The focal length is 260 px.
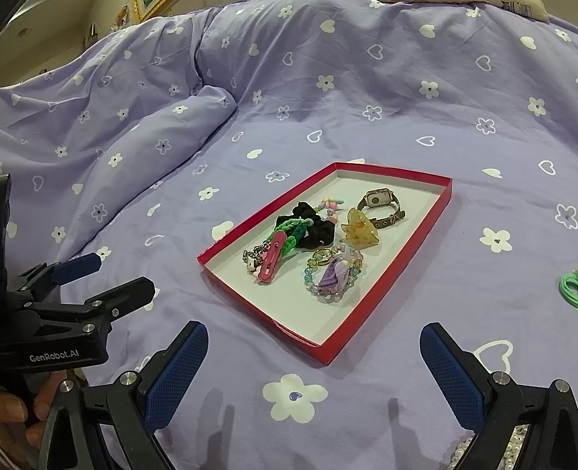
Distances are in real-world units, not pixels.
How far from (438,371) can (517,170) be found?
0.406 m

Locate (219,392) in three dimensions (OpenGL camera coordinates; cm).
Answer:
(-5.7, -12.1, -16.8)

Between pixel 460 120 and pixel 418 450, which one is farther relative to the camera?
pixel 460 120

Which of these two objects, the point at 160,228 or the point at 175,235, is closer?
the point at 175,235

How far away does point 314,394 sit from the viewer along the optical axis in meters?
0.153

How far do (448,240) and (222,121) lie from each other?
735 millimetres

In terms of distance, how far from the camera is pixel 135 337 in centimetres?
24.8

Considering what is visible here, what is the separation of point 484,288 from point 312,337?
0.167 metres

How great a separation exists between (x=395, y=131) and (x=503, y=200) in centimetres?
26.4

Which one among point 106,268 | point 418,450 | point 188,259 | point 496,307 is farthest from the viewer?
point 106,268

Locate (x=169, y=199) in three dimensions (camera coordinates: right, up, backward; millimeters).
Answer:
(-267, 81, -527)

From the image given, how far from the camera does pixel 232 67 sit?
68.3cm

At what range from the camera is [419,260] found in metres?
0.237

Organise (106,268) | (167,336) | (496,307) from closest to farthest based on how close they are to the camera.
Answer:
(496,307) → (167,336) → (106,268)

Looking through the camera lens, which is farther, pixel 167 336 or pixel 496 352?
pixel 167 336

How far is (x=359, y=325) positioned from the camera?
193mm

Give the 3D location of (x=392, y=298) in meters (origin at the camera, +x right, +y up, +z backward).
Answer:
(0.092, -0.056, -0.210)

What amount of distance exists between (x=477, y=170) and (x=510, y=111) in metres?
0.212

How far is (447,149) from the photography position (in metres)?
0.369

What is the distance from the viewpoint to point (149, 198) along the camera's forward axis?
0.571 meters

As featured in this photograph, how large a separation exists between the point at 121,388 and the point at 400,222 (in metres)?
0.309

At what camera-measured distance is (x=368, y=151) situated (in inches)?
17.75

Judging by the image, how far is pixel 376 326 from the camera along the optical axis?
0.192 meters
